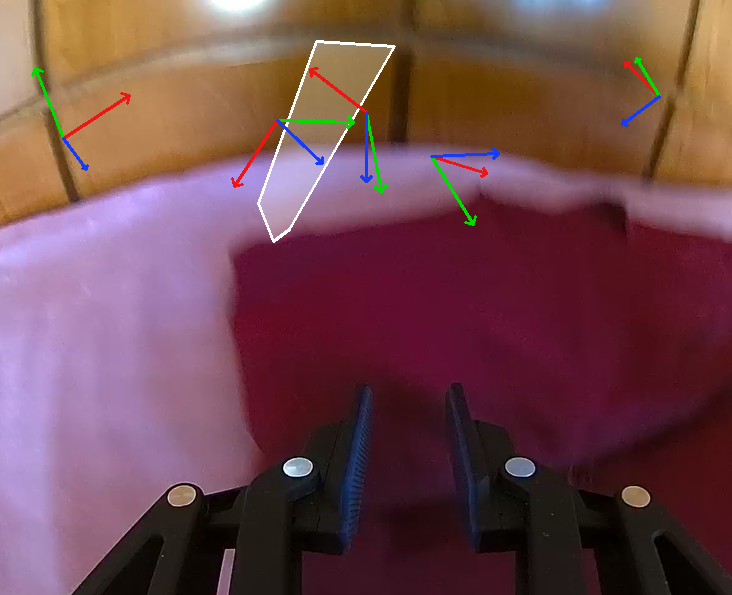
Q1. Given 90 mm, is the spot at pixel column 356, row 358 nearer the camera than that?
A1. no

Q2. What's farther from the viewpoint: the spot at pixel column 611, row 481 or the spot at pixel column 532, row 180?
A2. the spot at pixel column 532, row 180

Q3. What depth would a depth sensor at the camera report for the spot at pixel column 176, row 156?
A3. 360 mm

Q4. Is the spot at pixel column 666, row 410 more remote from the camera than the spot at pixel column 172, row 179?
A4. no

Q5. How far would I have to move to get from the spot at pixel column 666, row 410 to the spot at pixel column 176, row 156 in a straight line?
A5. 468 mm

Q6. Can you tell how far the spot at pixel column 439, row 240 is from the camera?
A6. 229 mm

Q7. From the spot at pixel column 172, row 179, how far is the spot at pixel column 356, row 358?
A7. 298 mm

